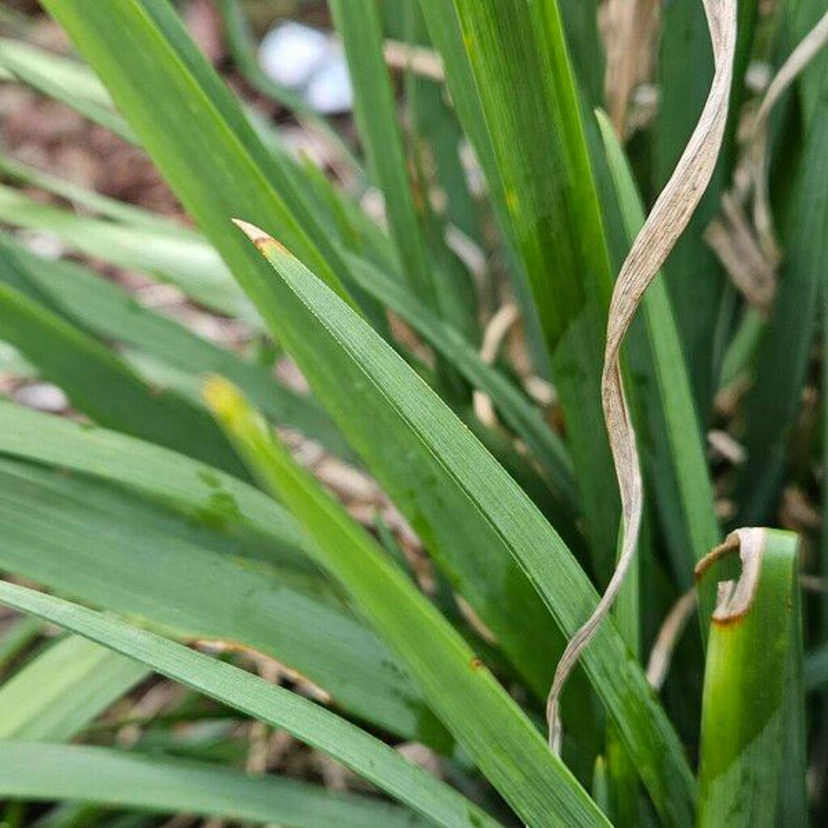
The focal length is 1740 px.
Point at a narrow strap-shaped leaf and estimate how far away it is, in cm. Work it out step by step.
Pixel: (468, 511)
Opposite edges: (249, 229), (692, 796)
Apparent span = √((692 - 249)² + (796 - 229)²) = 720 px
True span ≈ 14.9 cm
Depth = focal length · true span / apparent span = 1740 · 14.9 / 720 = 36.0 cm
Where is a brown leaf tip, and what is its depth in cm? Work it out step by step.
Pixel: (258, 236)
Opposite edges: (232, 220), (286, 251)
Apparent span = √((286 - 232)² + (251 - 220)²) = 62 px
True span ≈ 1.1 cm
Depth = focal length · true span / apparent span = 1740 · 1.1 / 62 = 30.9 cm
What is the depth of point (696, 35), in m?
0.42
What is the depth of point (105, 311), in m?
0.53
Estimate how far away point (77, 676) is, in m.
0.45
